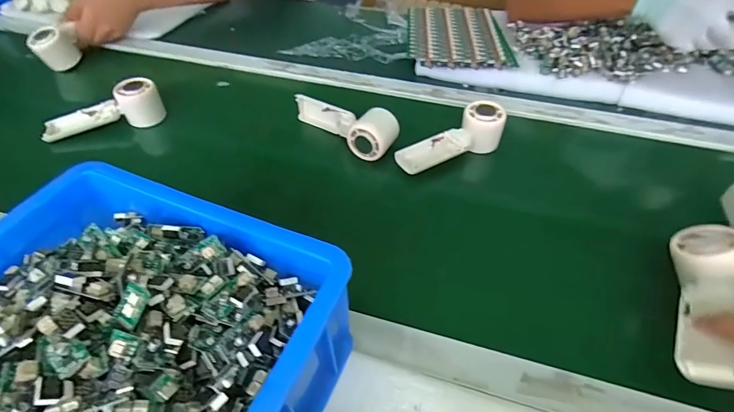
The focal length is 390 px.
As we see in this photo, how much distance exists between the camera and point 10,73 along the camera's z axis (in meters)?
0.997

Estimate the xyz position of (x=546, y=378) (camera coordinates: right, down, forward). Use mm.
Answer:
(159, 153, 347)

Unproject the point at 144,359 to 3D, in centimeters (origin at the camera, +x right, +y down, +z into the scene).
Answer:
(-12.1, 8.3, 21.2)

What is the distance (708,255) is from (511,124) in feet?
1.667

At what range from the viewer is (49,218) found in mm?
313

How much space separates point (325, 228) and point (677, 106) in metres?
0.574

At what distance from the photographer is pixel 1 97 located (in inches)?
39.38

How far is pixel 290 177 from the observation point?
2.198 feet

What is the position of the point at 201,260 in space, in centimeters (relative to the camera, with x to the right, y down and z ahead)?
(-11.3, 3.7, 26.7)

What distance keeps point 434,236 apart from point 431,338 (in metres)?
0.272

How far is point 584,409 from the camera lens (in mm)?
330

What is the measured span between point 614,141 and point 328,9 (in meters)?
0.763

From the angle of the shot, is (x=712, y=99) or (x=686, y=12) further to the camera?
(x=712, y=99)

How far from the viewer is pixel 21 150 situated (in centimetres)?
114.0

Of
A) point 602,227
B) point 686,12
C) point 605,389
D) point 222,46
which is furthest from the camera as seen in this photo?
point 222,46

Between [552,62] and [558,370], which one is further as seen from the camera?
[552,62]

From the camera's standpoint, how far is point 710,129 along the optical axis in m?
0.575

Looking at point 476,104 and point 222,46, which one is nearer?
point 476,104

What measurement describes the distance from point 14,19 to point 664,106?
124.5cm

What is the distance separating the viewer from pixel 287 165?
666mm

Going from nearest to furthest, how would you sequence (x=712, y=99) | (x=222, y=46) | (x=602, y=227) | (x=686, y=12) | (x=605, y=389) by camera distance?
(x=605, y=389), (x=686, y=12), (x=712, y=99), (x=602, y=227), (x=222, y=46)

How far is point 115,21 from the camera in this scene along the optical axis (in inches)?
28.50

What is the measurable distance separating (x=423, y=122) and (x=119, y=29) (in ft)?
1.963
